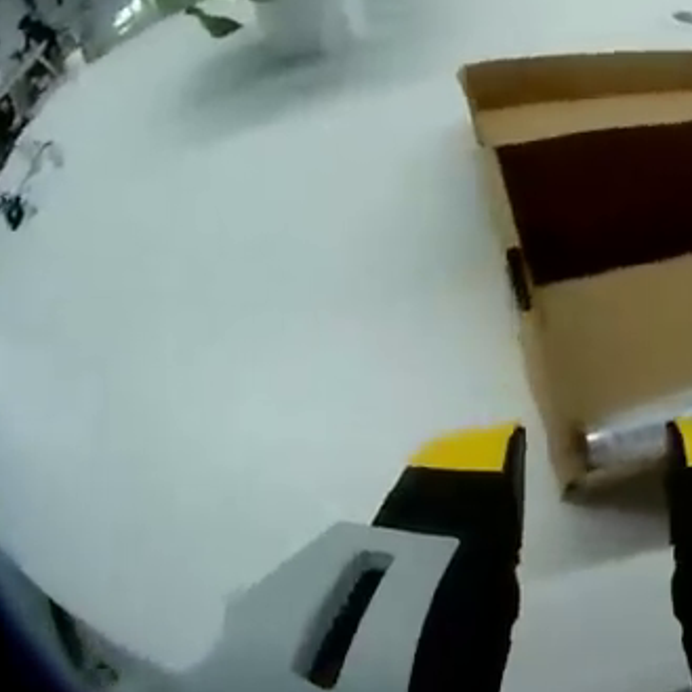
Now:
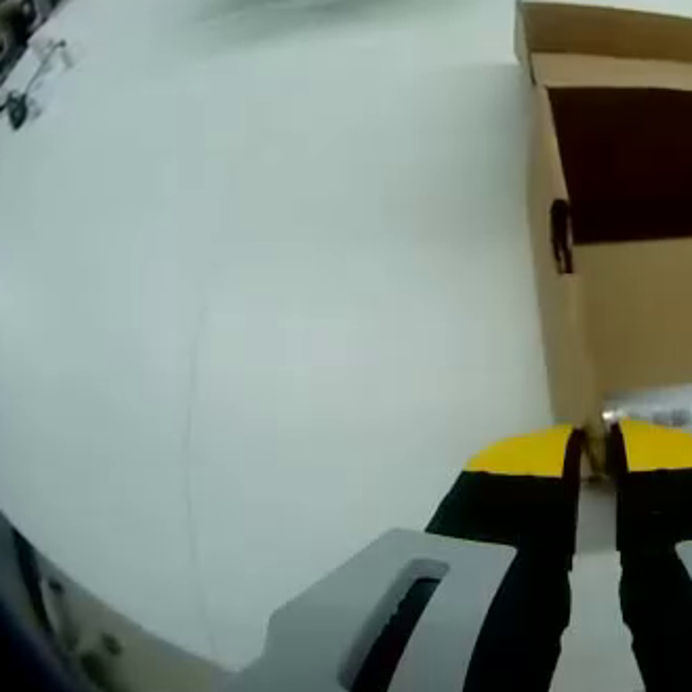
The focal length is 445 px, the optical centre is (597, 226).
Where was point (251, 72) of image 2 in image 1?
[232, 158]
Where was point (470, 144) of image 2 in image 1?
[440, 203]
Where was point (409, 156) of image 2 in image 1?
[386, 222]
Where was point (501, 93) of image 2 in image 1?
[464, 151]
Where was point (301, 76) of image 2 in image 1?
[279, 158]
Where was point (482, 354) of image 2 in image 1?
[472, 394]
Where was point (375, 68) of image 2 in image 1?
[346, 142]
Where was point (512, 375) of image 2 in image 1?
[501, 410]
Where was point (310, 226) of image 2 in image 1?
[304, 297]
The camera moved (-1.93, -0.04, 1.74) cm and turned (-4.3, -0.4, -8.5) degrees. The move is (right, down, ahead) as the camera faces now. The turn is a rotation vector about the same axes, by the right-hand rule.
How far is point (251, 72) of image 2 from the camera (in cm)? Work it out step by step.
In image 1: (232, 158)
Lens distortion: too large to triangulate
Estimated depth ~ 28.7 cm
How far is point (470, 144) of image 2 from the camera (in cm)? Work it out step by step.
In image 1: (440, 203)
Lens distortion: too large to triangulate
Estimated depth ~ 27.6 cm
